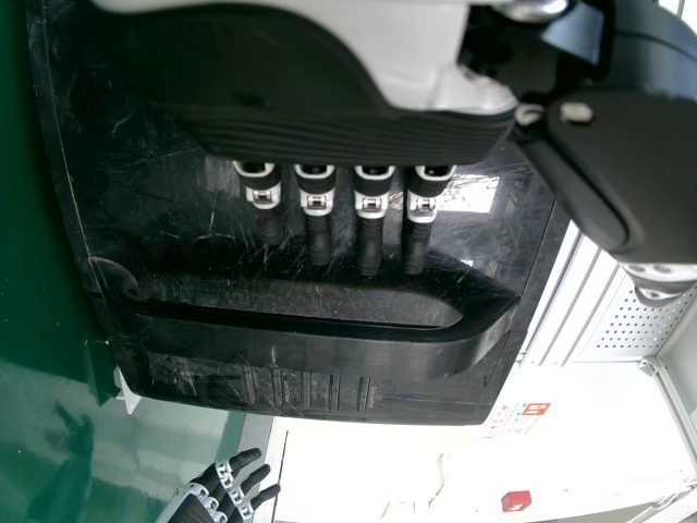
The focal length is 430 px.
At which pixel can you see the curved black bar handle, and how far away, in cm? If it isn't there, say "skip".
(327, 347), 16.8 centimetres
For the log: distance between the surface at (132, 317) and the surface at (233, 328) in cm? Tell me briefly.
The straight-line distance between the surface at (132, 317) and the surface at (233, 328) is 4.7 centimetres.
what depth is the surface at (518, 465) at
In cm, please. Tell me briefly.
The camera sees the surface at (518, 465) at a depth of 119.5 centimetres.
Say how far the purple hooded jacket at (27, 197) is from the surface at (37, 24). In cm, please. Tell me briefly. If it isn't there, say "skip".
skip
